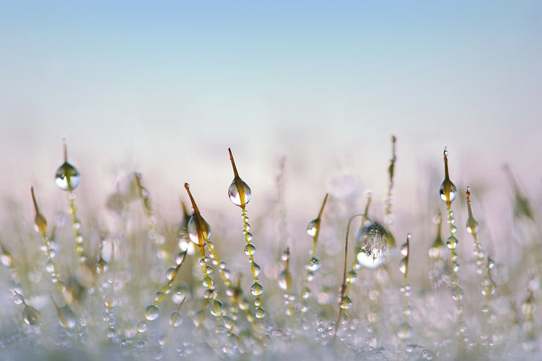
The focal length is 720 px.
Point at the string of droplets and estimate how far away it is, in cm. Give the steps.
Location: (452, 244)
Edge pixels: (444, 148), (462, 341)
Apparent span = sqrt((462 - 444)^2 + (341 - 148)^2) = 194 px
Real span ≈ 1.2 cm
Depth = focal length * real span / apparent span = 720 * 1.2 / 194 = 4.5 cm
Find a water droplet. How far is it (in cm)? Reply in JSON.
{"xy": [375, 245], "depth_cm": 4.4}
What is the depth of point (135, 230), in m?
0.05
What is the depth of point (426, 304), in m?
0.05
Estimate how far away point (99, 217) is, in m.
0.05
